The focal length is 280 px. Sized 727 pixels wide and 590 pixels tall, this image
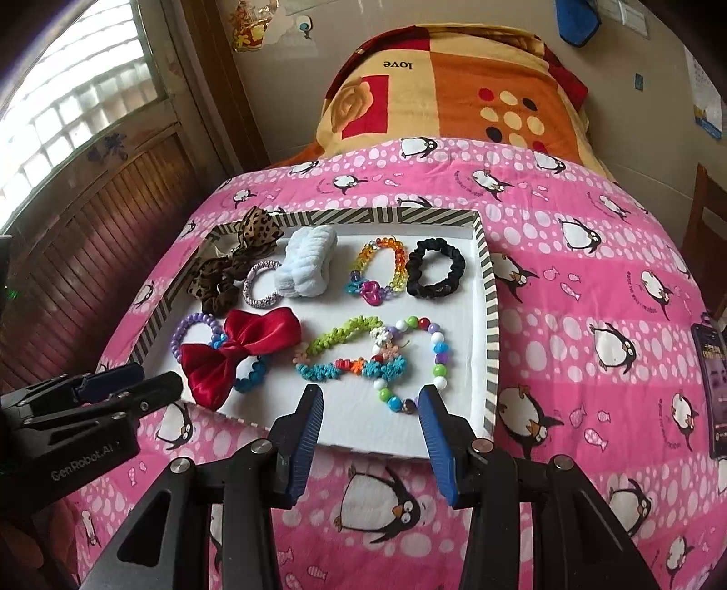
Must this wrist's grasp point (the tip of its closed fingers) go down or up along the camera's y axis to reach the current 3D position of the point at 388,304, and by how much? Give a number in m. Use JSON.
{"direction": "up", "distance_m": 0.052}

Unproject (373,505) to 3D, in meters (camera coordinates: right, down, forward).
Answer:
(0.004, 0.115, 0.149)

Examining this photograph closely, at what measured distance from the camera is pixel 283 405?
0.20 meters

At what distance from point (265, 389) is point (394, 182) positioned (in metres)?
0.29

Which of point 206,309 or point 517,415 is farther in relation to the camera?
point 206,309

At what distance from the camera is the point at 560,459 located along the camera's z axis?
0.06 m

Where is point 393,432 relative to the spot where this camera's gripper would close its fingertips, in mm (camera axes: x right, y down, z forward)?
(17, 37, 47)

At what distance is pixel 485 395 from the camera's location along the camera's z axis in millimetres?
160

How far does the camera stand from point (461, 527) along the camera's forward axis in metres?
0.13

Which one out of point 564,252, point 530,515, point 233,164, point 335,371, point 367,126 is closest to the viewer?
point 530,515

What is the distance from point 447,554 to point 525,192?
37.1 cm

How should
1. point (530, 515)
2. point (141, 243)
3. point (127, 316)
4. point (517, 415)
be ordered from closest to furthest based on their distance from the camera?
1. point (530, 515)
2. point (517, 415)
3. point (127, 316)
4. point (141, 243)

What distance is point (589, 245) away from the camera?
0.23 metres

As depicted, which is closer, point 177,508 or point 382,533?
point 177,508

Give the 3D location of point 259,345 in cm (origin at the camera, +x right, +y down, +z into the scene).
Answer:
(-8.3, 1.8, 20.8)

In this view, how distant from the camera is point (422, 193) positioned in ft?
1.00

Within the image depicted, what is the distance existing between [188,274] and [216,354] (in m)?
0.16

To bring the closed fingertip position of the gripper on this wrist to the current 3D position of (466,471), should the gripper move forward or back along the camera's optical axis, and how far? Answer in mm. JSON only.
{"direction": "back", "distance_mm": 60}

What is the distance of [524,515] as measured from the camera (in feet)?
0.41

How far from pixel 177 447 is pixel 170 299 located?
16.8 cm

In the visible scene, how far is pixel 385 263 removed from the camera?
0.882ft

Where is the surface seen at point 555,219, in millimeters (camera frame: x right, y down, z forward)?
(218, -118, 253)

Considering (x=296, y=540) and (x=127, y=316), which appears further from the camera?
(x=127, y=316)

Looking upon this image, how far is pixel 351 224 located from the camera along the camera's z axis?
29.1cm

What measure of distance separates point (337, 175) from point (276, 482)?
15.75 inches

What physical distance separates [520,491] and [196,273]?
13.70 inches

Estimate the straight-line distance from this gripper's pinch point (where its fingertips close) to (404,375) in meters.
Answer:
0.07
